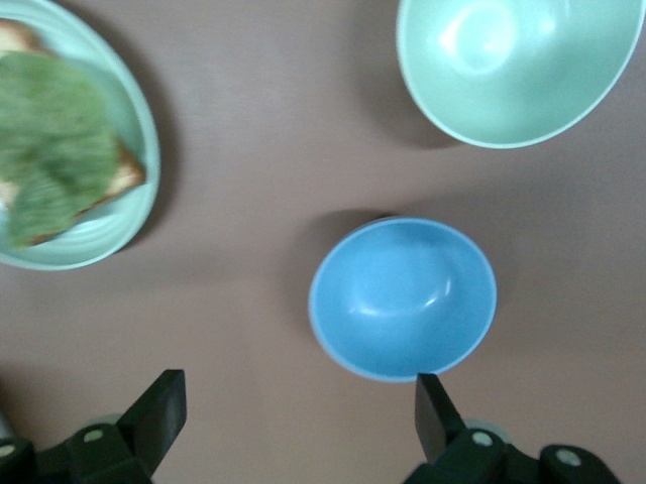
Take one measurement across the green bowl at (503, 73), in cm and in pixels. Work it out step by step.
Actual size ≈ 12.6 cm
Opposite edges: (403, 74), (620, 74)
Size in the image = 620 − 403 = 217 px
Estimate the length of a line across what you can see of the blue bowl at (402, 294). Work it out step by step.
Actual size ≈ 13.7 cm
Opposite edges: (309, 299), (496, 299)
Size in the image = 496 − 309 = 187 px
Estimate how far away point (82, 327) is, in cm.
36.5
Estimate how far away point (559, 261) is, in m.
0.329
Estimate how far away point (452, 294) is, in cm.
32.3
